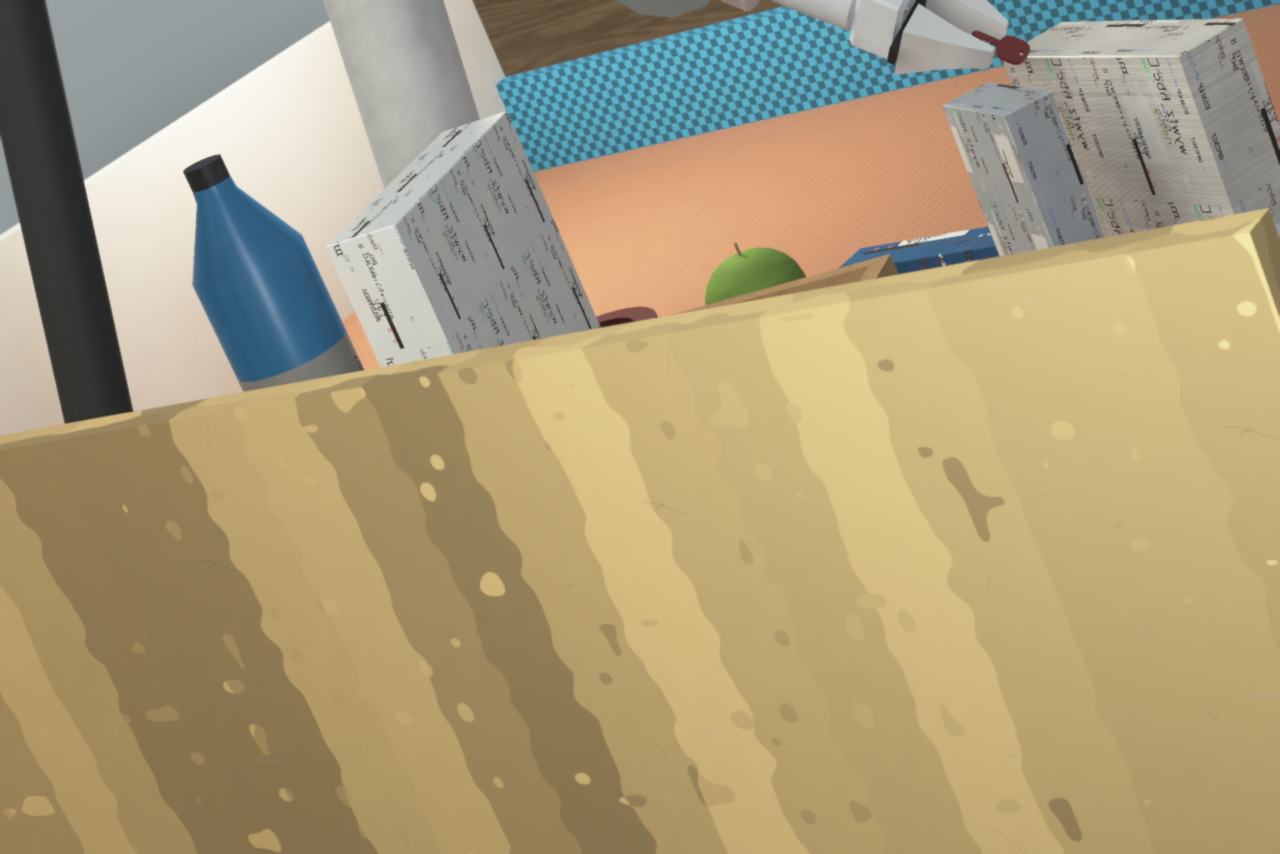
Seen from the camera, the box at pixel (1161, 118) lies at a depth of 1.94 m.
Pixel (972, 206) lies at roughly 2.38 m from the camera.
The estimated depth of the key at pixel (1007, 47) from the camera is 1.99 m.
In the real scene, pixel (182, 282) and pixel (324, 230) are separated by 0.20 m, point to point.
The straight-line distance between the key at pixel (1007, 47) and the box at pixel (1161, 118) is 0.12 m.
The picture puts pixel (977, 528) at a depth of 1.15 m.
